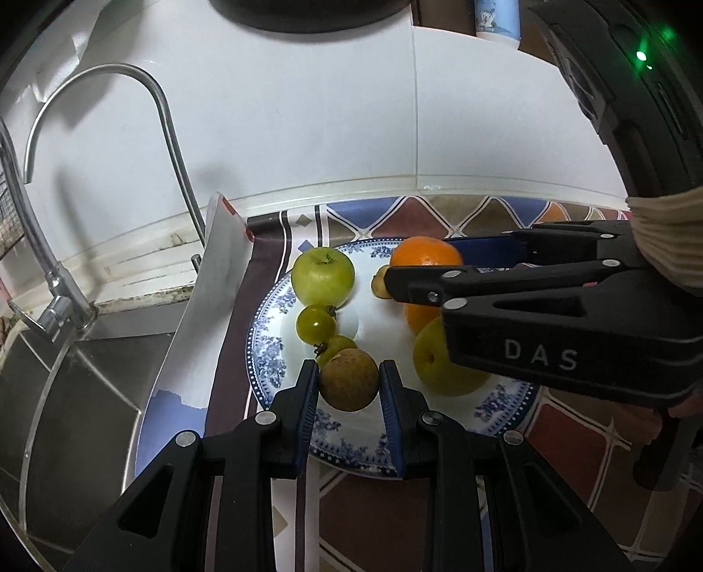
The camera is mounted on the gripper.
Query: how far the blue-and-white plate at column 264, row 352 from the round brown fruit at column 348, row 386
Measure in cm. Number only.
Result: 9.2
Query: What distance separates the blue-and-white plate at column 264, row 352 from the camera (cm)? Number only.
Result: 17.9
Query: Next: the orange at column 422, row 251 or the round brown fruit at column 348, row 386, which is closer to the camera?
Result: round brown fruit
Query: how far is it the orange at column 422, row 251 to pixel column 172, row 128
Measure in cm. Number only.
Result: 20.4
Query: Of pixel column 341, row 114 and pixel column 185, row 386, which sits deeper in the scene?
Result: pixel column 341, row 114
Query: Based on this photo, what's the distance between pixel column 344, row 441 and pixel column 185, row 386 (cm)? Number only.
Result: 12.9
Query: What's the z-distance of pixel column 165, row 187 from the camera (cm)? Number only.
Result: 25.5
